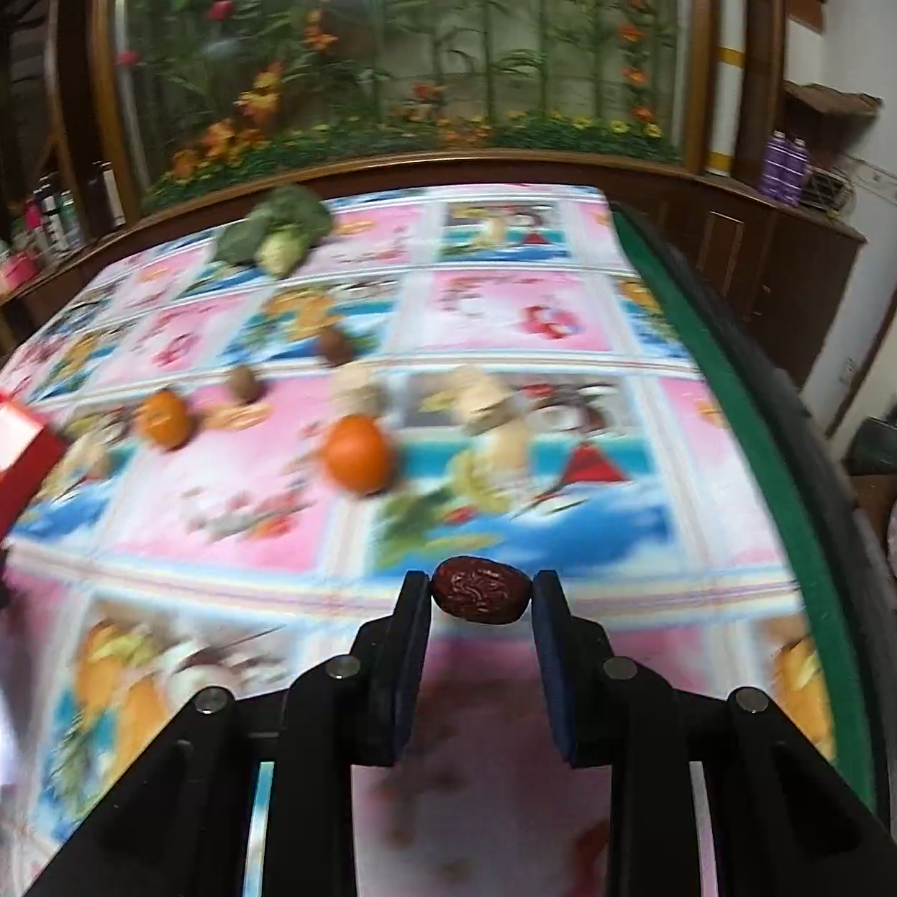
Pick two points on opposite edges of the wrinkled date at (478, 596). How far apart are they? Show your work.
Actual size: about 1.8 cm
Opposite edges: (473, 623), (486, 559)
Apparent size = sqrt((486 - 473)^2 + (623 - 559)^2) = 65 px
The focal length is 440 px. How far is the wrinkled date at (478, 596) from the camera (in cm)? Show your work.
Distance from the camera = focal length * actual size / apparent size = 440 * 1.8 / 65 = 12.2 cm
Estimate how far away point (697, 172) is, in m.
0.92
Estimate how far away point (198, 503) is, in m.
0.18
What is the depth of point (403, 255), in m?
0.37
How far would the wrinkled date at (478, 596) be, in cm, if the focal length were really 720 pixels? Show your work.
Distance from the camera = focal length * actual size / apparent size = 720 * 1.8 / 65 = 19.9 cm
